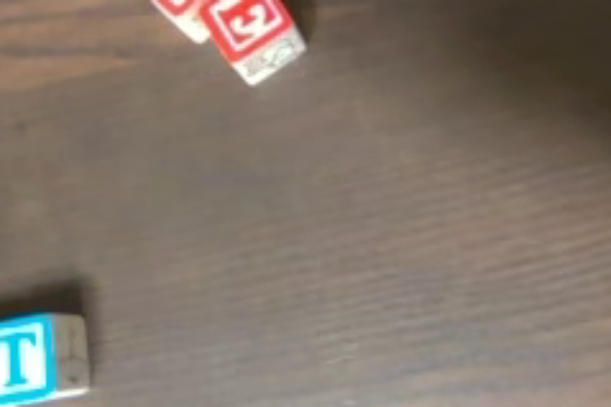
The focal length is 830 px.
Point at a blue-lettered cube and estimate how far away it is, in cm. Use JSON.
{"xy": [31, 346], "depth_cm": 30.5}
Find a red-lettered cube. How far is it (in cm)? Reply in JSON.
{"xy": [249, 21], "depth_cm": 33.0}
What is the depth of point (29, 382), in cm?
30.1
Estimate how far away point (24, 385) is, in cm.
30.1
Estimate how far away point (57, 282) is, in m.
0.341
